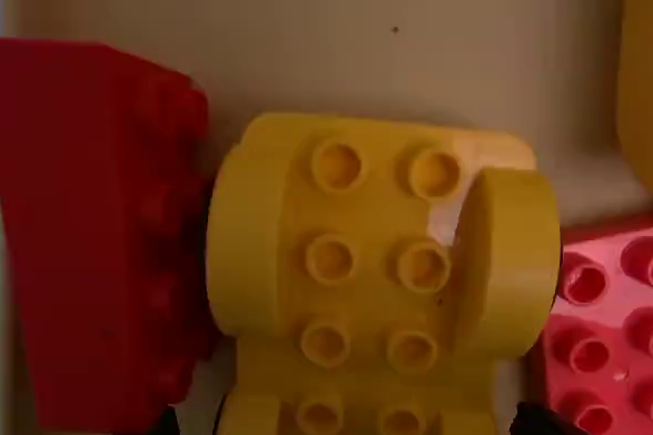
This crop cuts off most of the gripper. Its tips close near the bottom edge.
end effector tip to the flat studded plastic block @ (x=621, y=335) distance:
6.2 cm
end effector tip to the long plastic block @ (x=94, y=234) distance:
6.3 cm
